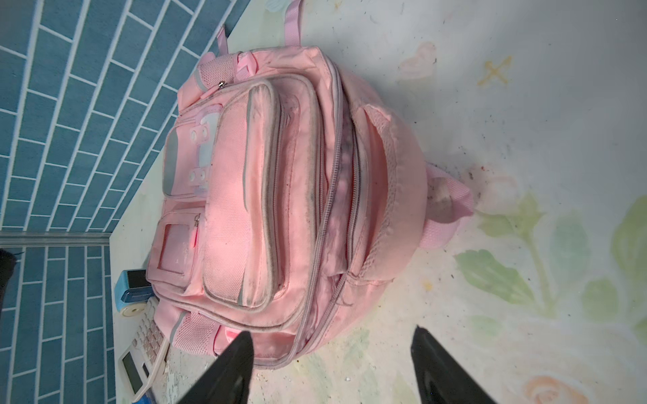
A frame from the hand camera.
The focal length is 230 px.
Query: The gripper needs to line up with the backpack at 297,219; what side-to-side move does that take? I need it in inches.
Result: 1 left
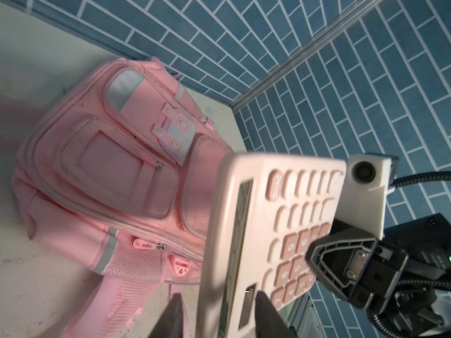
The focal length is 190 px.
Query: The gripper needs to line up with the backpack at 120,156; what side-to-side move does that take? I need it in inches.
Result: 5 left
